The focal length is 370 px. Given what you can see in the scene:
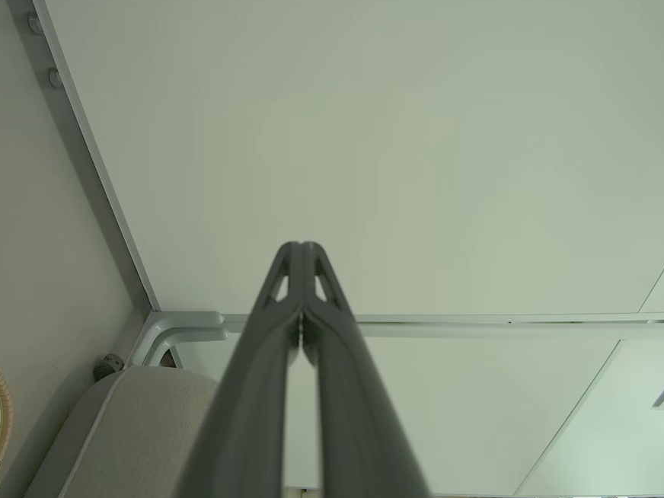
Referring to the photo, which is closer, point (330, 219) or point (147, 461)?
point (147, 461)

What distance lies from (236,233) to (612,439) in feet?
4.358

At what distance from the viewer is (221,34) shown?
1.743ft

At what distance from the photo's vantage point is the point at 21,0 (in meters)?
0.528

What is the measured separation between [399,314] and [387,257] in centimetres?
18.2

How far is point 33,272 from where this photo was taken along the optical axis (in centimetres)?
57.9

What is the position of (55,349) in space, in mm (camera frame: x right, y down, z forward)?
(-507, 188, 634)

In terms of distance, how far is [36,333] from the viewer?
1.933ft

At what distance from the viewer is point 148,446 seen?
22.29 inches

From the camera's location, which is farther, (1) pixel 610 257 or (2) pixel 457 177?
(1) pixel 610 257

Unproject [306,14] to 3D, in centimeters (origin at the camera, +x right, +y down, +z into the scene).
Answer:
(-3.5, -33.9, 51.9)

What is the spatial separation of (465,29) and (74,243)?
776mm

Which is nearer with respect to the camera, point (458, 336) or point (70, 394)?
point (70, 394)

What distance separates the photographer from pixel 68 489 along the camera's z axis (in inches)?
20.00

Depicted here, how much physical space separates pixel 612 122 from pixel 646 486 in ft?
5.179

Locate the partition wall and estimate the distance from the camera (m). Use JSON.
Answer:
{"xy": [412, 123], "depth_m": 0.622}

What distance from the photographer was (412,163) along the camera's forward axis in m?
0.668

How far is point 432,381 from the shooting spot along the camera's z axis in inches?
42.25
